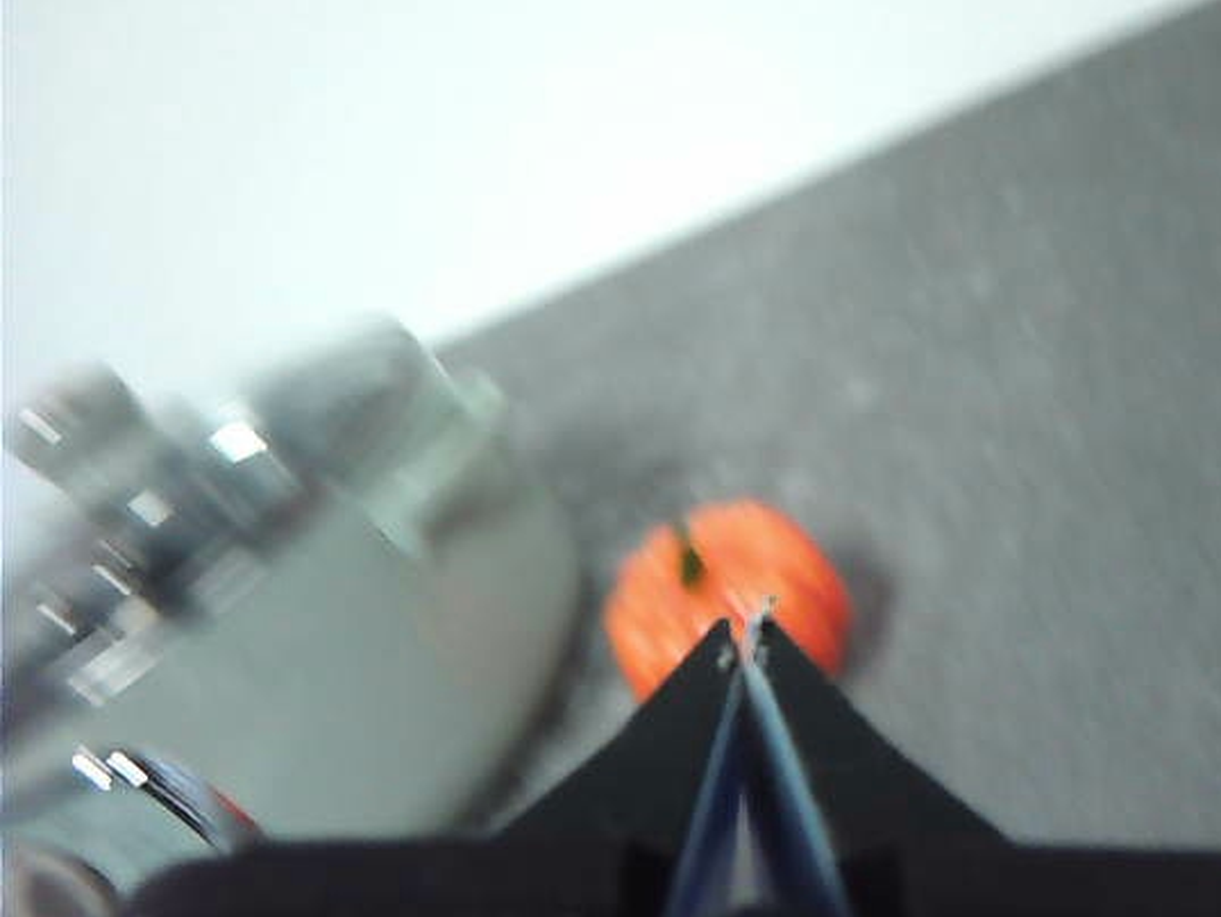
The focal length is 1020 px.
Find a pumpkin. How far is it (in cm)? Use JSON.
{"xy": [727, 586], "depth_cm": 33.3}
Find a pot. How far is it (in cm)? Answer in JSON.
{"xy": [298, 609], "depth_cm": 32.7}
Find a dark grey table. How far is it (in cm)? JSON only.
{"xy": [1135, 359], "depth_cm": 40.3}
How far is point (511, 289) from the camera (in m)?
0.912
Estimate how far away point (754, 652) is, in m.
0.116
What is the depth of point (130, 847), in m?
0.320
